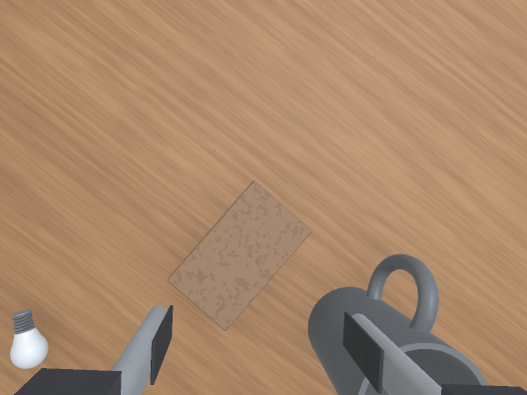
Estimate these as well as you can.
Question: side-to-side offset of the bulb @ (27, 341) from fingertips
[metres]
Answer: Close to 0.159 m left.

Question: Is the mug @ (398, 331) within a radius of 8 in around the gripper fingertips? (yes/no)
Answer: yes

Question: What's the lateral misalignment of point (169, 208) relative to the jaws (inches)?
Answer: 2.3 in left, approximately.

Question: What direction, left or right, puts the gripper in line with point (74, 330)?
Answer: Easy: left.

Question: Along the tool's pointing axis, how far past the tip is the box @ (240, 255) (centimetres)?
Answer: 11.1 cm or so.

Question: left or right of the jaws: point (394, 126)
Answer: I'd say right.

